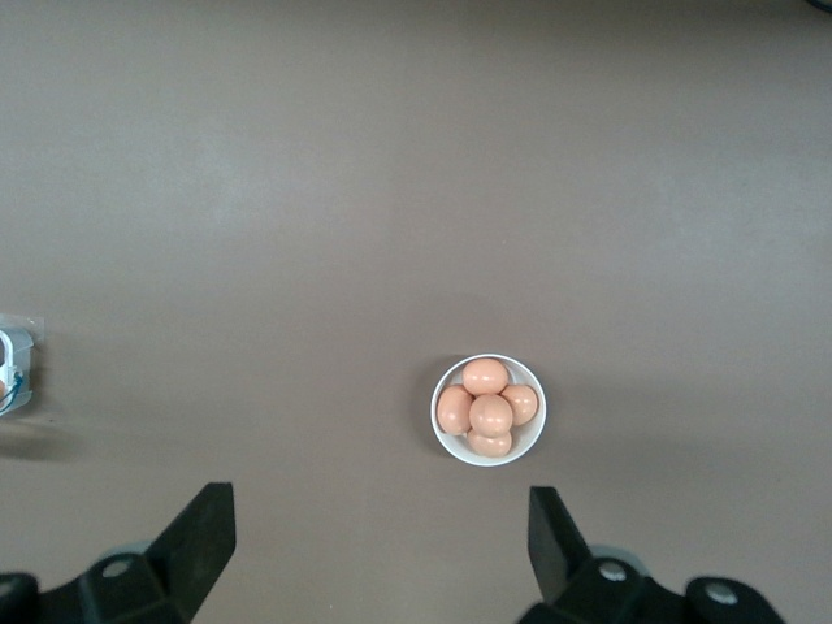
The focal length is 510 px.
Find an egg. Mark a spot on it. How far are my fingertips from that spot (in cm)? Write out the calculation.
Where the fingertips would meet: at (385, 497), depth ≈ 16.4 cm
Egg: at (484, 376), depth ≈ 51.2 cm
Ahead = object depth − fingertip depth = 51.2 − 16.4 = 34.8 cm
Right of the fingertips ≈ 7.7 cm
Down from the fingertips ≈ 0.4 cm
Total distance = √(ahead² + right² + down²) = √(34.8² + 7.7² + 0.4²) = 35.6 cm
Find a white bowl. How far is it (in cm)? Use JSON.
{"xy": [524, 436], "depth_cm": 53.1}
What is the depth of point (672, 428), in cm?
56.4
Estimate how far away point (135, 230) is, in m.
0.549
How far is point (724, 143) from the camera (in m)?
0.532
